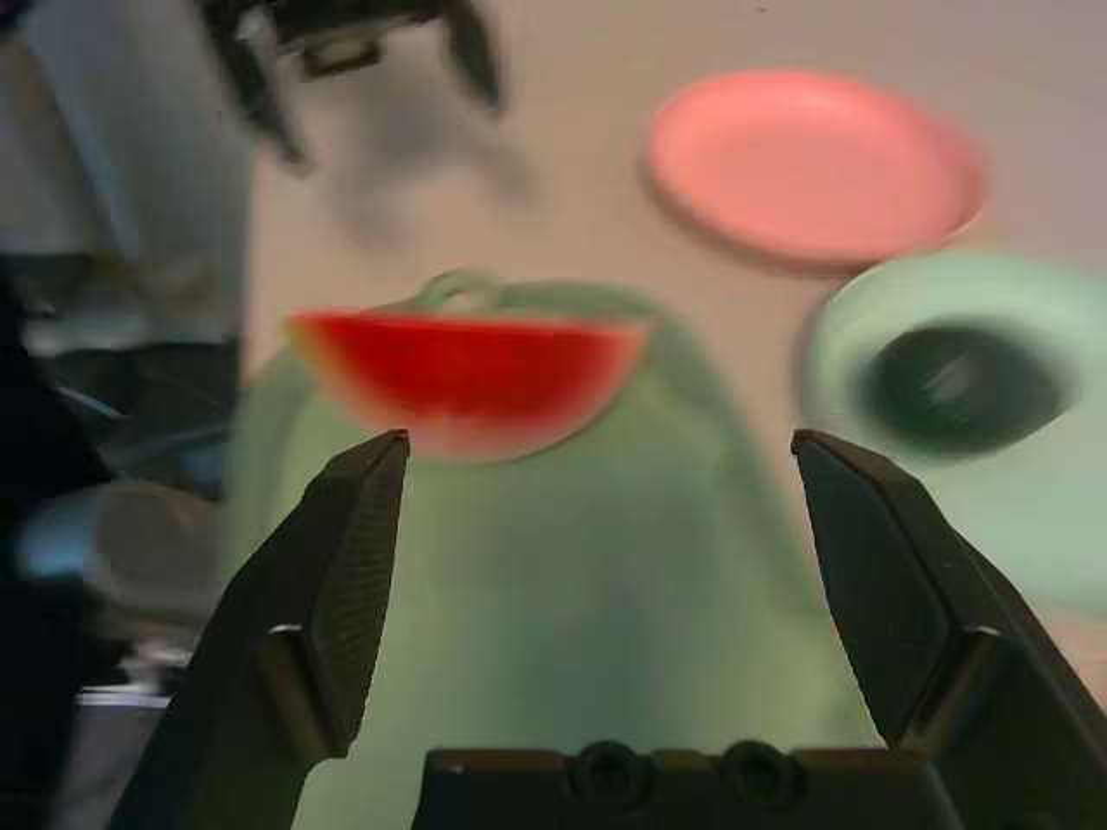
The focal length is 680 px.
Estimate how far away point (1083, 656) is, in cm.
22.4
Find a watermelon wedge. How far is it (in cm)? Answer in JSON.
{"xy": [481, 389], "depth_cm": 26.1}
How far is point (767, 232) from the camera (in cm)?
33.8
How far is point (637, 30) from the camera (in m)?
0.474
